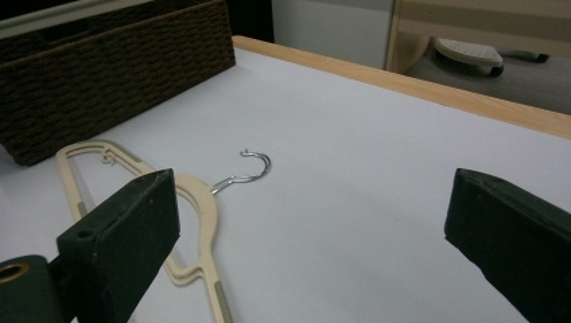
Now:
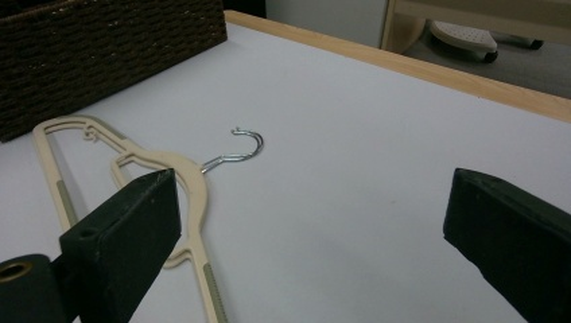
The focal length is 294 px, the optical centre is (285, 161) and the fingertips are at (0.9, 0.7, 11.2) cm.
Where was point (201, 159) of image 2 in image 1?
[212, 180]
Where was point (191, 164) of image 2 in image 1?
[203, 185]
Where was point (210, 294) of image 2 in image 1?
[220, 310]
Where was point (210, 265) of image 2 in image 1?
[221, 283]
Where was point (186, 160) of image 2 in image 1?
[198, 182]
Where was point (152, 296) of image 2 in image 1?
[165, 313]
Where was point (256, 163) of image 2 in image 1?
[265, 184]
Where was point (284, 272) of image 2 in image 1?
[292, 288]
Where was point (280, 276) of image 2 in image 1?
[288, 292]
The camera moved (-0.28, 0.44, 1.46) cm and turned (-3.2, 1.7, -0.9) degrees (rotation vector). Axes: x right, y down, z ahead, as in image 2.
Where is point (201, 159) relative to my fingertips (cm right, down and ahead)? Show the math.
In image 1: (212, 180)
Lens distortion: small
Corrected for the turn = (212, 180) rotated by (3.2, -1.7, 0.9) degrees = (203, 162)
Parallax in y = 162 - 159 = 3 px, too small to triangulate
Depth by eye ≈ 32.3 cm
Right of the camera = (x - centre x) * depth / focal length = (201 - 285) * 32.3 / 294 = -9.2 cm
Down from the camera = (y - centre y) * depth / focal length = (159 - 161) * 32.3 / 294 = -0.2 cm
From the fingertips = (right, down, depth) - fingertips = (-9.2, -0.2, 32.3) - (0.9, 0.7, 11.2) = (-10.1, -0.9, 21.1) cm
Is that point where the fingertips would close? no
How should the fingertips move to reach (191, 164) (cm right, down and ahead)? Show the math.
In image 1: (203, 185)
Lens distortion: small
Corrected for the turn = (203, 185) rotated by (3.2, -1.7, 0.9) degrees = (194, 167)
Parallax in x = 194 - 191 = 3 px, too small to triangulate
Depth by eye ≈ 31.1 cm
Right of the camera = (x - centre x) * depth / focal length = (191 - 285) * 31.1 / 294 = -9.9 cm
Down from the camera = (y - centre y) * depth / focal length = (164 - 161) * 31.1 / 294 = 0.3 cm
From the fingertips = (right, down, depth) - fingertips = (-9.9, 0.3, 31.1) - (0.9, 0.7, 11.2) = (-10.8, -0.4, 19.9) cm
Is that point where the fingertips would close? no
